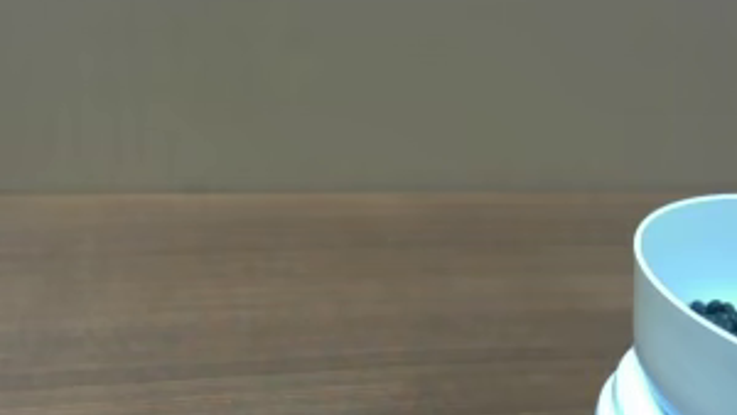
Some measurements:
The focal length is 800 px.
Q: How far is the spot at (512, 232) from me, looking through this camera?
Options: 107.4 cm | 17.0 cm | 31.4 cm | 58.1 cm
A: 58.1 cm
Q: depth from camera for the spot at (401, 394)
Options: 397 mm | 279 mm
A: 397 mm
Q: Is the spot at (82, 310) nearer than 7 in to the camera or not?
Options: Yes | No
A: No
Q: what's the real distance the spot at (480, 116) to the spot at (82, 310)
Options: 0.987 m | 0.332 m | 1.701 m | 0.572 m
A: 0.332 m
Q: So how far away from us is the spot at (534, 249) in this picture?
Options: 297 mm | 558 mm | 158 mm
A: 558 mm
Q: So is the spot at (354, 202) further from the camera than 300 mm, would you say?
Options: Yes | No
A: Yes
